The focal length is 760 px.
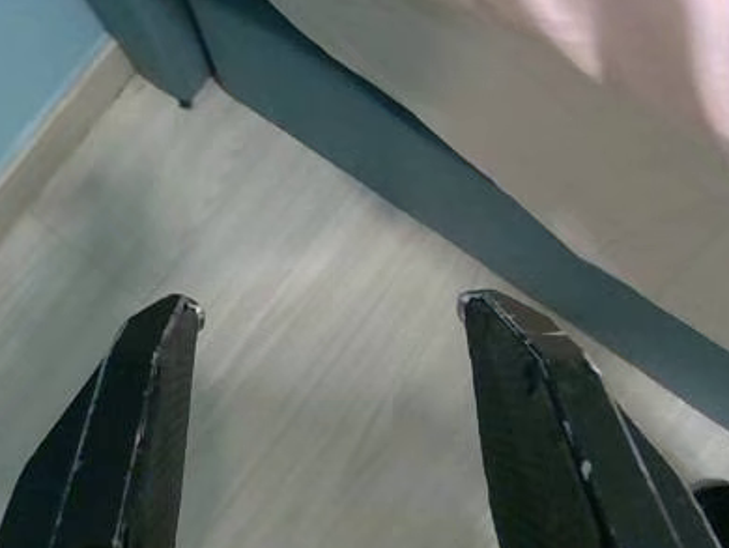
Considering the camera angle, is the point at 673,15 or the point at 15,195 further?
the point at 15,195

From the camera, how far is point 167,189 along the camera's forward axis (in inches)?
30.93

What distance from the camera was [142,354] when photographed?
8.8cm

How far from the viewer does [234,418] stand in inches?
28.37

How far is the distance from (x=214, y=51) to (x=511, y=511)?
64.8 cm

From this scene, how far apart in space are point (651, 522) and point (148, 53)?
0.704 meters

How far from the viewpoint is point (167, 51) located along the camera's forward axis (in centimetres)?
67.9

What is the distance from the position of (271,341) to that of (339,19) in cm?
36.6

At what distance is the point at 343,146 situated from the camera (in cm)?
67.4

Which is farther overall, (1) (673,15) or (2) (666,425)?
(2) (666,425)

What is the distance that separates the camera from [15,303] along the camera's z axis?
29.91 inches

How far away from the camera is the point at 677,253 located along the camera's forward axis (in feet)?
1.534

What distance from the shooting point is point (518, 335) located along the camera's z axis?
0.095m

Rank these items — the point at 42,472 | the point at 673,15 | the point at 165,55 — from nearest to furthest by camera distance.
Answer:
the point at 42,472, the point at 673,15, the point at 165,55

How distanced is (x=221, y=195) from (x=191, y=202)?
0.032m

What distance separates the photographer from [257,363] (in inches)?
28.89

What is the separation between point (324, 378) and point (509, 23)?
47.2cm

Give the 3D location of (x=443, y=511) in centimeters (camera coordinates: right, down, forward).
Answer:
(6.9, 20.6, 69.2)

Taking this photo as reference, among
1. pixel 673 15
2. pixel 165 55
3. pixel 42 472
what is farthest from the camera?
pixel 165 55

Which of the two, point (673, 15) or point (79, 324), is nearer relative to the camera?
point (673, 15)

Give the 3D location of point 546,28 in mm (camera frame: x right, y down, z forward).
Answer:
(70, -94, 299)

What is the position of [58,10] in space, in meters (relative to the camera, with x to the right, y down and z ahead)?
(-0.272, -0.237, 0.655)
